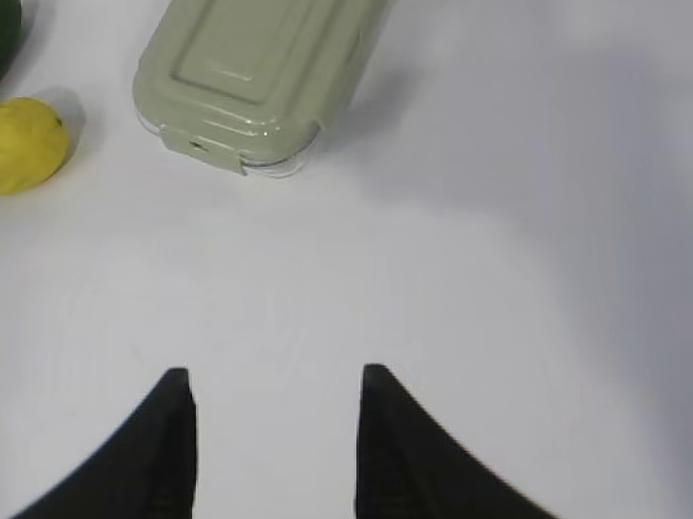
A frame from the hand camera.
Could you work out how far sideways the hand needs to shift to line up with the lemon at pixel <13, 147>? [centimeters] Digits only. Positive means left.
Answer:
13.8
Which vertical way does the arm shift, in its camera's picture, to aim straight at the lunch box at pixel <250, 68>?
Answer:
up
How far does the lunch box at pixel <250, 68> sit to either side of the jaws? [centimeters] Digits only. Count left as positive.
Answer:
0.6
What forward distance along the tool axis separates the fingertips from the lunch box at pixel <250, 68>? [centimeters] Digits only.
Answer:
23.6
